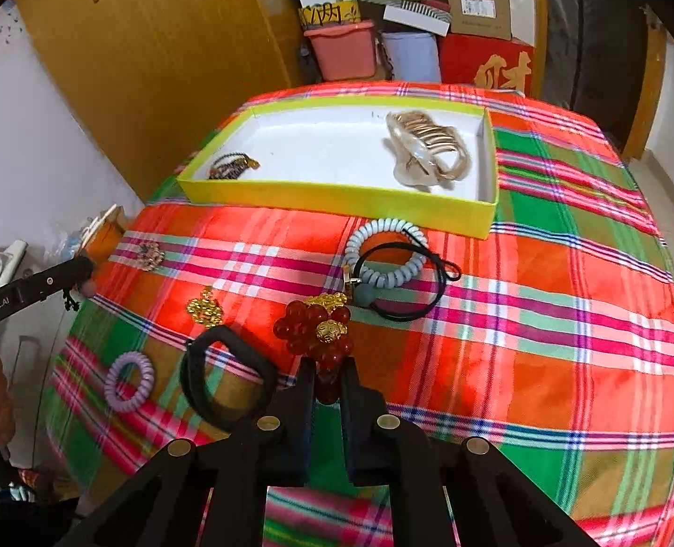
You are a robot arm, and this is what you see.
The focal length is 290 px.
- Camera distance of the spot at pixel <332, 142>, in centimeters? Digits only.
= 27.8
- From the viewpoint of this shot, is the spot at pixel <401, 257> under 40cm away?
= Yes
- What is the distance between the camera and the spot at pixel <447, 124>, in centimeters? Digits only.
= 25.4
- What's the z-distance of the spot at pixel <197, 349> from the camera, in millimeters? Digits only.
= 164
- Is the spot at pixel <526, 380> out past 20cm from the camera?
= No
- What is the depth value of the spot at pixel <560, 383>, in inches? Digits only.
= 4.7
